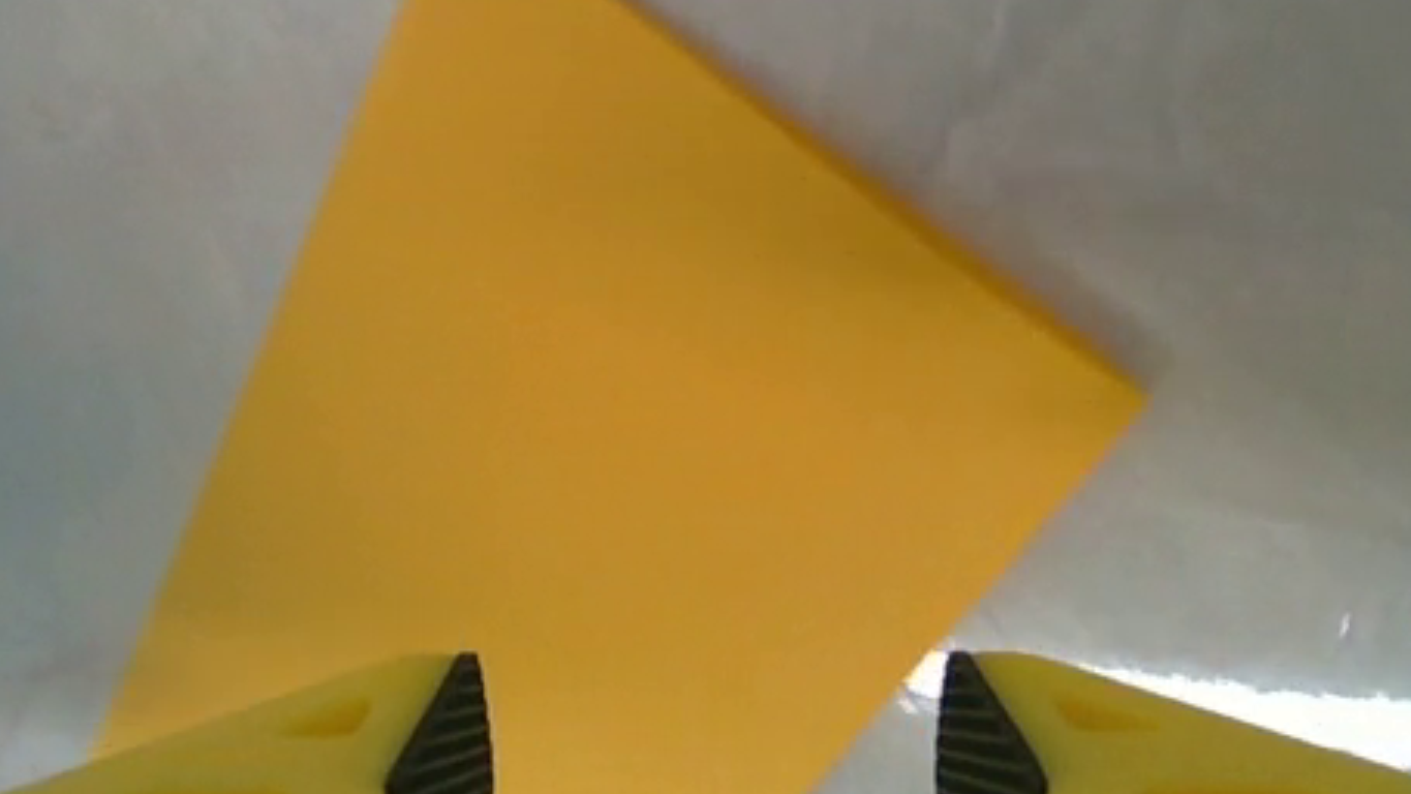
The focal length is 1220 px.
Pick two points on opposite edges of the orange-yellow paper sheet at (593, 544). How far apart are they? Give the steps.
Actual span ~ 9.4 cm
Edge pixels: (280, 309), (847, 736)
Span in the image = sqrt((847 - 280)**2 + (736 - 309)**2) = 710 px
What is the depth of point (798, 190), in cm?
13.0
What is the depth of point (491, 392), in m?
0.156
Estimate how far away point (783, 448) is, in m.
0.138
